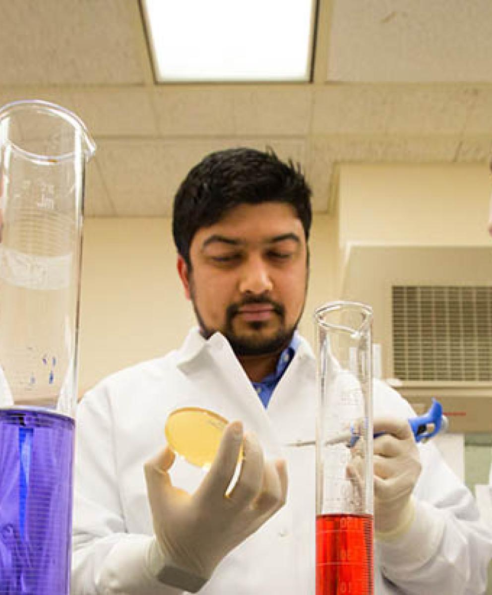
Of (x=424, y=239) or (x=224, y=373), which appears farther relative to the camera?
(x=424, y=239)

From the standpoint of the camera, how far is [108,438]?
1501 millimetres

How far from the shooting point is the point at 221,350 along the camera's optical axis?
5.02 feet

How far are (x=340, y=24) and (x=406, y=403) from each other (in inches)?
49.1

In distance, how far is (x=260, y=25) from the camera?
242cm

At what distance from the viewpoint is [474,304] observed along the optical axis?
7.93 ft

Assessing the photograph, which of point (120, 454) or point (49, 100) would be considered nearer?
point (120, 454)

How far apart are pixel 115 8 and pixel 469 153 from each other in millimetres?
1489

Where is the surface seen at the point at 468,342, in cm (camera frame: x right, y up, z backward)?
(63, -13, -238)

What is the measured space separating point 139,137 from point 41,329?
249 centimetres

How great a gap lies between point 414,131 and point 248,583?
208cm

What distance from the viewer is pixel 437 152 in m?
3.16

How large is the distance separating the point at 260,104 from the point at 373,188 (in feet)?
2.08

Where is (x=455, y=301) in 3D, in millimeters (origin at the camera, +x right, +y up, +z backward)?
(609, -12, -2430)

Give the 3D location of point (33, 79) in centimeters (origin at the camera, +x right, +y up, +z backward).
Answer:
(-69, 71, -269)

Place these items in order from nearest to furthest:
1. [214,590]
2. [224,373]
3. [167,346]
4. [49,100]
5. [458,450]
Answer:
1. [214,590]
2. [224,373]
3. [458,450]
4. [49,100]
5. [167,346]

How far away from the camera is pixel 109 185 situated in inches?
132

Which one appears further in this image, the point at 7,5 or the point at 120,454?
the point at 7,5

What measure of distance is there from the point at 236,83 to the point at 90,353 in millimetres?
1276

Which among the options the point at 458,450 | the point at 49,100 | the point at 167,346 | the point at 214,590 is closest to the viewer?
the point at 214,590

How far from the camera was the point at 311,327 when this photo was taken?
3166 millimetres

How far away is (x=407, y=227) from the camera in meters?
3.16

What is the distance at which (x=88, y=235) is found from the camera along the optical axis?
141 inches
